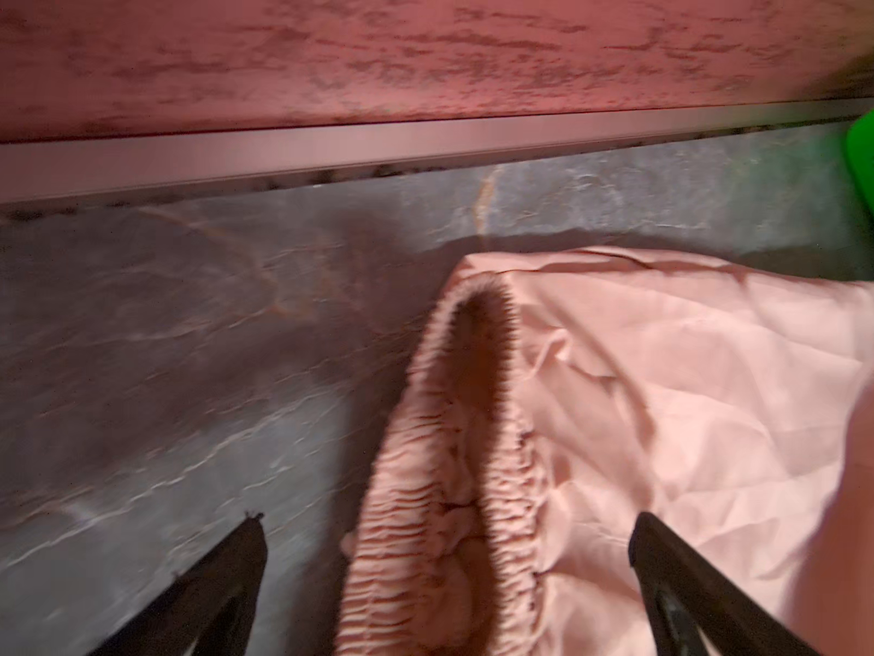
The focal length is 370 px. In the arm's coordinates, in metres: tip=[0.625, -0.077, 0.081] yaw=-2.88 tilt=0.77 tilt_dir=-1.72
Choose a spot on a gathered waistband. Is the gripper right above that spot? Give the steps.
Gathered waistband: at (440, 510)
Going straight down, the gripper lands at: (401, 504)
Error right in the picture: about 0.015 m
Error up in the picture: about -0.004 m
Picture right, in the arm's axes = (cos(yaw), sin(yaw)) = (cos(-2.88), sin(-2.88)) = (-0.966, -0.259)
Picture up, in the arm's axes = (-sin(yaw), cos(yaw)) = (0.259, -0.966)
Move = error right * picture right + error up * picture up = 0.015 * (-0.966, -0.259) + (-0.004) * (0.259, -0.966) = (-0.016, 0.000) m
Target = tip + move = (0.625, -0.077) + (-0.016, 0.000) = (0.609, -0.077) m
Length of the move = sqrt((-0.016)^2 + 0.000^2) = 0.016 m
Lined up (within 0.02 m)? 0.016 < 0.02, so yes
